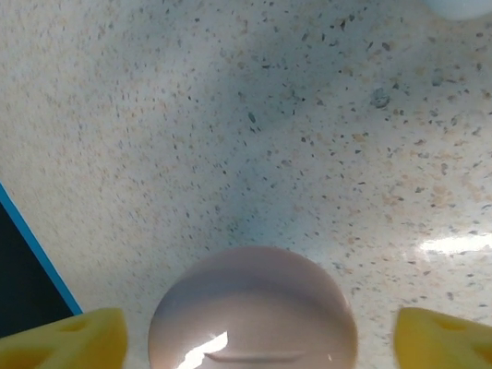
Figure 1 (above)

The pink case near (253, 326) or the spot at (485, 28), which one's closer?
pink case near (253, 326)
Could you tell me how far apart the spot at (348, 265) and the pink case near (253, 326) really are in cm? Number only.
11.9
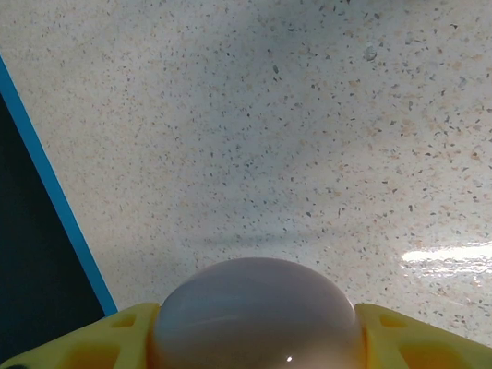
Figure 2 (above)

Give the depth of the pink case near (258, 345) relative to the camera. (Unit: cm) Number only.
6.8
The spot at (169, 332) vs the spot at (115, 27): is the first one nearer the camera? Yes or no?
yes
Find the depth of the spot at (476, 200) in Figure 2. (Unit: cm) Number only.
19.5
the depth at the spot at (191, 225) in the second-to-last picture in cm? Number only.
25.1
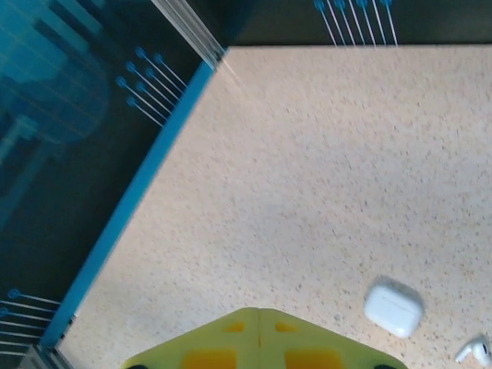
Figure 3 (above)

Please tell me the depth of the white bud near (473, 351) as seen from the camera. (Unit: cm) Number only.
34.4
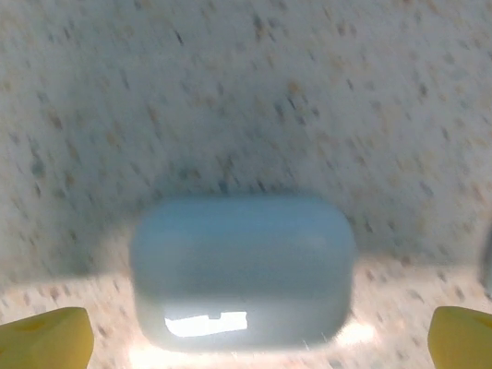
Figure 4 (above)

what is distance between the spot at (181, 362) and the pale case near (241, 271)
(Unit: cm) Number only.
5.0
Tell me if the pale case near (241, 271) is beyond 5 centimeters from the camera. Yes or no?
yes
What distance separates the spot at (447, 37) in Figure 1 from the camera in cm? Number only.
12.1
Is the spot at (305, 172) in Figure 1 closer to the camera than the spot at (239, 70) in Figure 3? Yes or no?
yes
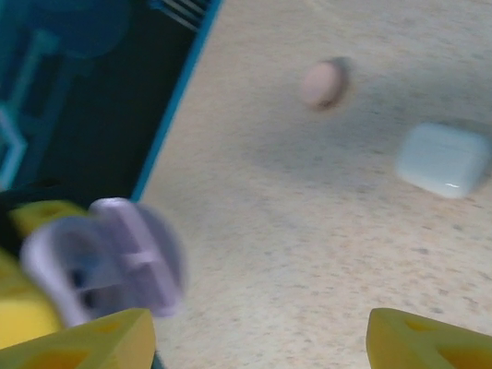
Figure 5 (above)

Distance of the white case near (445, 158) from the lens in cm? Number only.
22.6
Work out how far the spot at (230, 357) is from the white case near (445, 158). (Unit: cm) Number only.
26.7
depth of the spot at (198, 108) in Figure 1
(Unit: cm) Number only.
20.0
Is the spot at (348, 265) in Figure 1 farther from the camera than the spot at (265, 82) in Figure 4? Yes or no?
yes
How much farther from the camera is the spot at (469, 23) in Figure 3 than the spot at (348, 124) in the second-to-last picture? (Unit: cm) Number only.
37.7
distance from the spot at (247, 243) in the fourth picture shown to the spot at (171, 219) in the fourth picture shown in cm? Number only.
2.0
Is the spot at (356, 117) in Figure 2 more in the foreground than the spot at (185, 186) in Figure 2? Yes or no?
yes
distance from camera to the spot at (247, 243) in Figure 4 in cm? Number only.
8.7
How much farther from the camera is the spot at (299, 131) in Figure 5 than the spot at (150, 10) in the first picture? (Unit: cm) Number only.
18.7
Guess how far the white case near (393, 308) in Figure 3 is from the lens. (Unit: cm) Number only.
38.7
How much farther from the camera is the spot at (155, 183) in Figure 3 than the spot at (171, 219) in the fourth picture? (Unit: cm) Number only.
64.6
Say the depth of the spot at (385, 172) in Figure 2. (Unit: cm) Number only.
22.1
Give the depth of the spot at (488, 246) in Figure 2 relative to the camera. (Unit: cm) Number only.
19.8
